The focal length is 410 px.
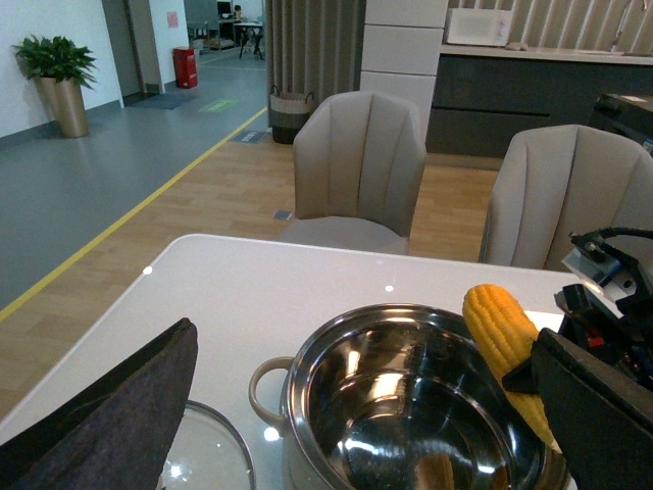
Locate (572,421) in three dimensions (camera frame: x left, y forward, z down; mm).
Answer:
(-52, 85, 36)

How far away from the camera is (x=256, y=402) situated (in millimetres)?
365

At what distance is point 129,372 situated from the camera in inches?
3.05

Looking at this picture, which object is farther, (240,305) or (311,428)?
(240,305)

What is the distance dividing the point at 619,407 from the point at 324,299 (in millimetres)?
626

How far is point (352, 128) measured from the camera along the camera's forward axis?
1.475m

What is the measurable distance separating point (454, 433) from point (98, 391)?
1.394 ft

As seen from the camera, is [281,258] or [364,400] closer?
[364,400]

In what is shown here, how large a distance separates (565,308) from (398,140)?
1.175m

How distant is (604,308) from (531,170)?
0.912 metres

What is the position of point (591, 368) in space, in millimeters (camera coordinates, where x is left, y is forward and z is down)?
(-54, 82, 24)

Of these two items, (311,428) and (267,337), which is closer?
(311,428)

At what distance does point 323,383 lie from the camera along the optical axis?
404 millimetres

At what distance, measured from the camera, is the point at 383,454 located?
1.349ft

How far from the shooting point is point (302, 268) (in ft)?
2.526

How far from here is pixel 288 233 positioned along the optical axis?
4.877 ft

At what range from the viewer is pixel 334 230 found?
150.7 centimetres

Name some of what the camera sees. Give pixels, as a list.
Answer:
- glass lid [204, 453]
